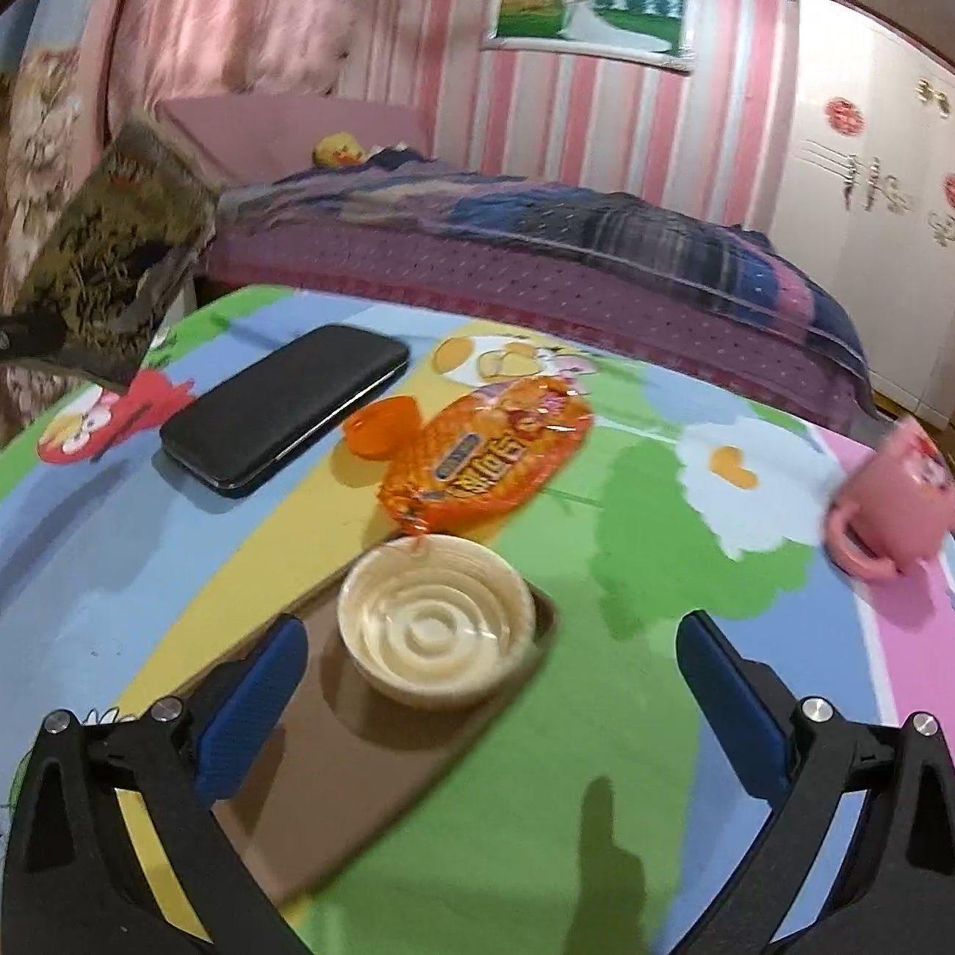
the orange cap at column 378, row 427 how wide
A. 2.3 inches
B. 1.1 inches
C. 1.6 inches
C. 1.6 inches
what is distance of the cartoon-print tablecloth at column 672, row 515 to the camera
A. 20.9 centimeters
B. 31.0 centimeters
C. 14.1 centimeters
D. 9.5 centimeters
A. 20.9 centimeters
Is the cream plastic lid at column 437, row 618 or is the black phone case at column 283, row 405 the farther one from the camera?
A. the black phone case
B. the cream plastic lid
A. the black phone case
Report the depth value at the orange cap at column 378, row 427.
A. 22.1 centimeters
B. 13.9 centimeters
A. 22.1 centimeters
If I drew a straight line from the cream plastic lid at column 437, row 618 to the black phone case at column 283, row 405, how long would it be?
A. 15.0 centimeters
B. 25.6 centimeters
A. 15.0 centimeters
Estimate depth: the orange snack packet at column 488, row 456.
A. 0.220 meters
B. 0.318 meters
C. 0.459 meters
A. 0.220 meters
